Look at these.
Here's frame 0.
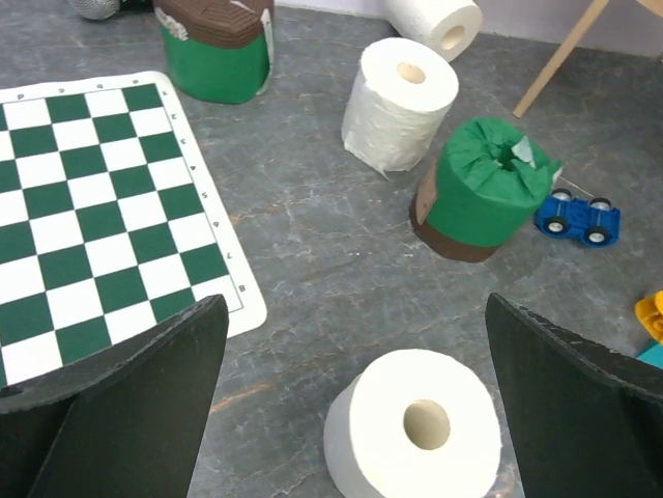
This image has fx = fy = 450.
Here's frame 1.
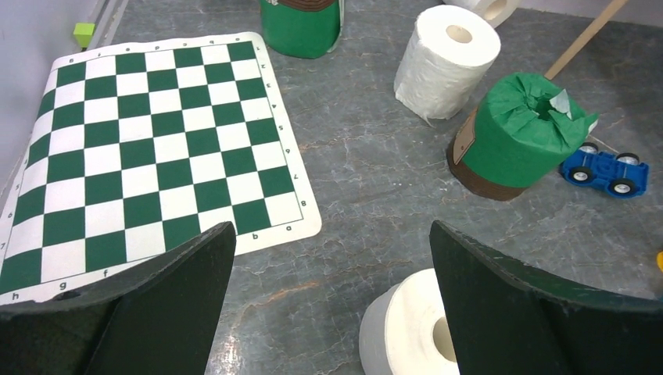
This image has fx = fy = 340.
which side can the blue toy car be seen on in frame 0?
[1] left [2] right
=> [2] right
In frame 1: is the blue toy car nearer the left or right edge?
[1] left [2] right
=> [2] right
